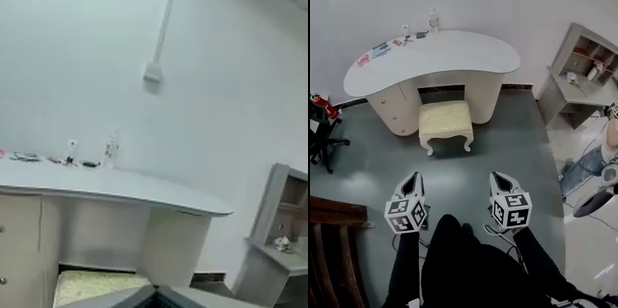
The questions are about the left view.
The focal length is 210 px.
how much further back is pixel (249, 95) compared to pixel (4, 120)
Use centimetres. Roughly is fine.
39 centimetres
how much further back is pixel (236, 62) compared to pixel (105, 116)
Use centimetres. Roughly is fine.
20 centimetres
how much further back is pixel (233, 78) compared to pixel (53, 207)
Use centimetres. Roughly is fine.
63 centimetres
Quick one: depth of pixel (171, 188)? Use centimetres. Roughly is fine.
99 centimetres
